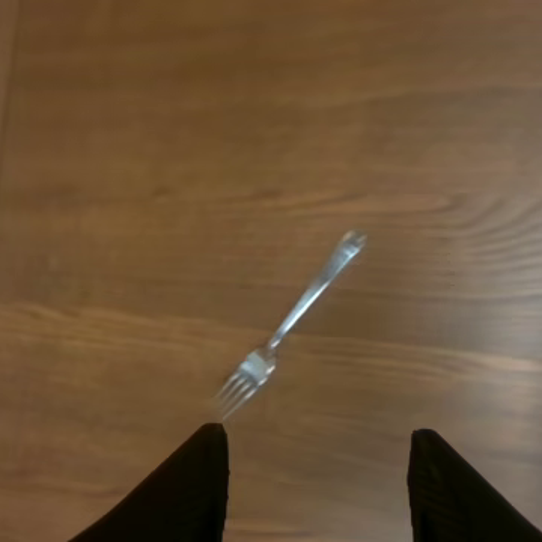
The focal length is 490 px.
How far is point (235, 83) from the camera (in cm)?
45.2
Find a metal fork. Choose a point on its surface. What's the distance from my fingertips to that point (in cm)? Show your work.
Where the fingertips would meet: at (315, 445), depth ≈ 9.5 cm
Metal fork: at (253, 371), depth ≈ 42.4 cm
Forward = object depth - fingertip depth = 42.4 - 9.5 = 32.9 cm
Right of the fingertips ≈ -5.7 cm
Down from the fingertips ≈ 5.1 cm
Distance = √(forward² + right² + down²) = √(32.9² + (-5.7)² + 5.1²) = 33.8 cm
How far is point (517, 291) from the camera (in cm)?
37.4
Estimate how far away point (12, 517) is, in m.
0.477
